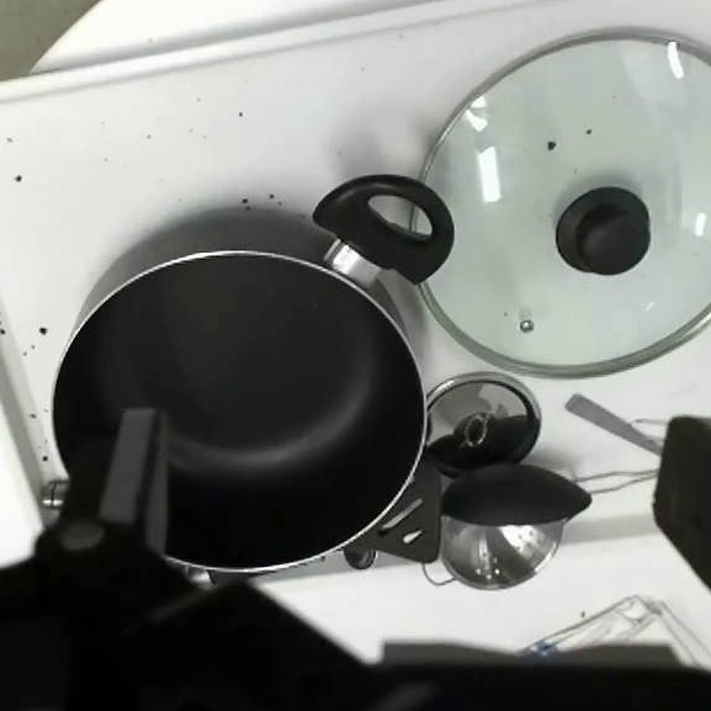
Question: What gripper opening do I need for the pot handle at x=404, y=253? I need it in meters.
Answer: 0.055 m

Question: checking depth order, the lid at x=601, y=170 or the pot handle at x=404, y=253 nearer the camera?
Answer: the pot handle

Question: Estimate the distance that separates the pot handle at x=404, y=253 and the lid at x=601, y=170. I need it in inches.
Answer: 7.2 in

